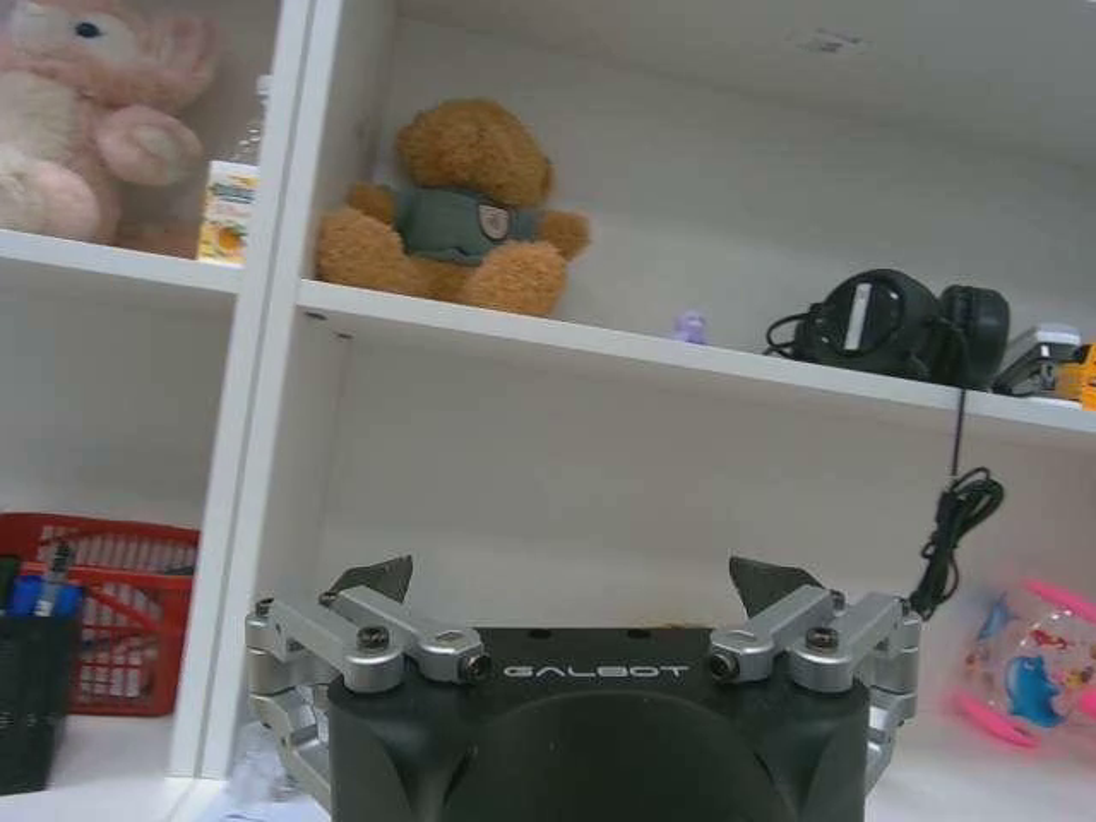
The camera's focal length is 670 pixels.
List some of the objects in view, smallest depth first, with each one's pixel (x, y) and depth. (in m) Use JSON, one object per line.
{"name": "clear plastic bottle", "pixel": [259, 780], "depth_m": 0.428}
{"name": "red plastic basket", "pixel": [136, 577], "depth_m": 0.492}
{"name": "clear plastic bottle", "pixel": [247, 149], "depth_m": 0.545}
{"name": "black headphones", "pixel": [877, 321], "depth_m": 0.554}
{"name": "pink plush toy", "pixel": [91, 91], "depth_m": 0.558}
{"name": "small purple toy", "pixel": [689, 326], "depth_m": 0.579}
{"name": "brown teddy bear", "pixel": [471, 228], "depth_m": 0.612}
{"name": "pink transparent toy drum", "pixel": [1030, 670], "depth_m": 0.696}

